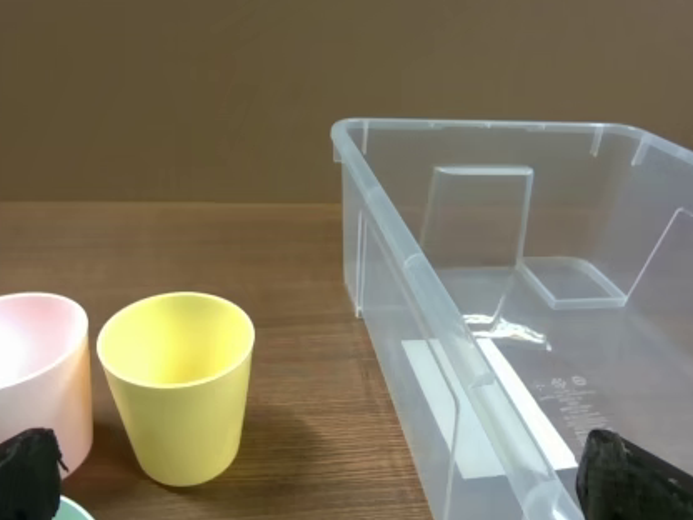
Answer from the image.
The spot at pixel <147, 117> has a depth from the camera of 54.9 cm.
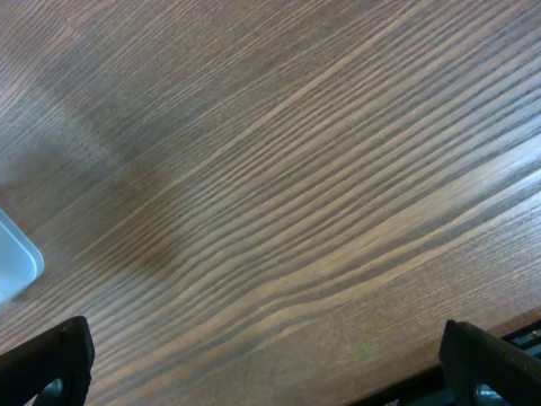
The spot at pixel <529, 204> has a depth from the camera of 23.3 cm.
